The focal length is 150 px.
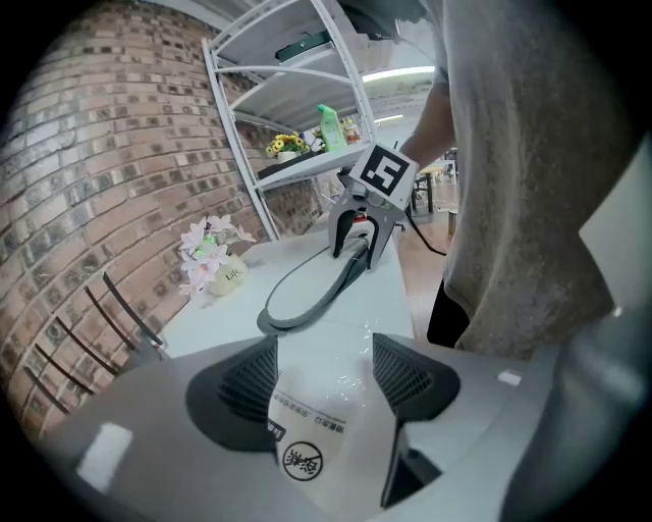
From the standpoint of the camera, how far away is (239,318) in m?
0.276

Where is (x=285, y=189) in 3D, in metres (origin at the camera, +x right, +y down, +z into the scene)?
(-0.282, -0.499, 1.024)

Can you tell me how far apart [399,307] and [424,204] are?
11.581 ft

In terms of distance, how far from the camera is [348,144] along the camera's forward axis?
2.551 ft

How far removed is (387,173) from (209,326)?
435mm

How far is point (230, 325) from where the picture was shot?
0.863 feet

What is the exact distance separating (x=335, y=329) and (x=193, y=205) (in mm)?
622

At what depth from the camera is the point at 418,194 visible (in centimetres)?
318.7

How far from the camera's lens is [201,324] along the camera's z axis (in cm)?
28.5

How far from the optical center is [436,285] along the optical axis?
3.802ft

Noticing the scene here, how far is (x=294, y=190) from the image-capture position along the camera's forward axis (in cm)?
114.3

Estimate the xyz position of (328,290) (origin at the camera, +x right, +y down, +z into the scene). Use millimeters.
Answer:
(5, 50, 245)

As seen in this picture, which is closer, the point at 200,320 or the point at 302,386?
the point at 302,386

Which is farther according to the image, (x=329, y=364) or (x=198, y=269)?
(x=198, y=269)

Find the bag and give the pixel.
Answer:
[315,408]

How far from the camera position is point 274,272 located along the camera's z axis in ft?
1.315

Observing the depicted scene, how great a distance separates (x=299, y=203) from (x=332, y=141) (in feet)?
2.189

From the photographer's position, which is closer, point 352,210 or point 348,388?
point 348,388
